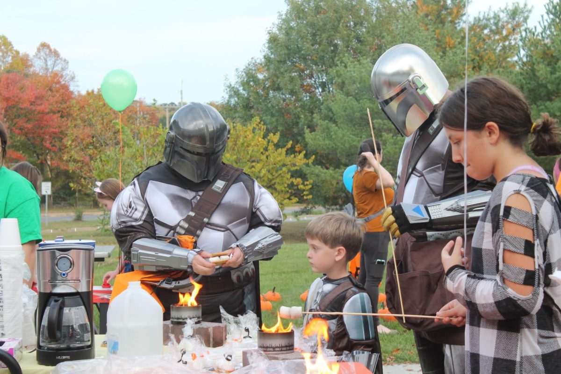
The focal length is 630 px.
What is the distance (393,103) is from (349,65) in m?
17.2

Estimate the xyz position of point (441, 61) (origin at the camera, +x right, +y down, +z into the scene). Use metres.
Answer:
(4.56, -3.57, 17.98)

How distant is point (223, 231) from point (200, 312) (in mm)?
910

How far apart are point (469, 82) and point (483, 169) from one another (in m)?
0.33

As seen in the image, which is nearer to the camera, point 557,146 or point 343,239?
point 557,146

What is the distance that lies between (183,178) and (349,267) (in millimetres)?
3970

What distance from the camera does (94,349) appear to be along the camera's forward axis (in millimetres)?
2322

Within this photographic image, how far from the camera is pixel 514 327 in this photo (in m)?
2.00

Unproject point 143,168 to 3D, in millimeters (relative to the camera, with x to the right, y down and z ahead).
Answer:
(-2931, -404, 13516)

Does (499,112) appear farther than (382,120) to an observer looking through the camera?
No

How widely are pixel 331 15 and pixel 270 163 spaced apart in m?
10.5

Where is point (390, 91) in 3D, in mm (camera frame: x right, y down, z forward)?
(536, -463, 3082)

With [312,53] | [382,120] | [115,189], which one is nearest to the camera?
[115,189]

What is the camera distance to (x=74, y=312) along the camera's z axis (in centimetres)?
225

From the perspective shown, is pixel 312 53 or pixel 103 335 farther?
pixel 312 53

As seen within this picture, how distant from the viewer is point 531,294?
1896 mm

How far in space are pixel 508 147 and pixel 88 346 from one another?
1.62 meters

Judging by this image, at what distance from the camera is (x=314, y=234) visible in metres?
3.21

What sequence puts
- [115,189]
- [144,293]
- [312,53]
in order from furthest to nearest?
1. [312,53]
2. [115,189]
3. [144,293]

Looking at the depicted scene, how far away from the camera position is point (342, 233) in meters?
3.19

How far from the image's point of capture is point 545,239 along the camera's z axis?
1.94 metres

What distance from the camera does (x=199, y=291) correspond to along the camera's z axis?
11.1 feet

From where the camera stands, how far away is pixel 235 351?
2.27 meters
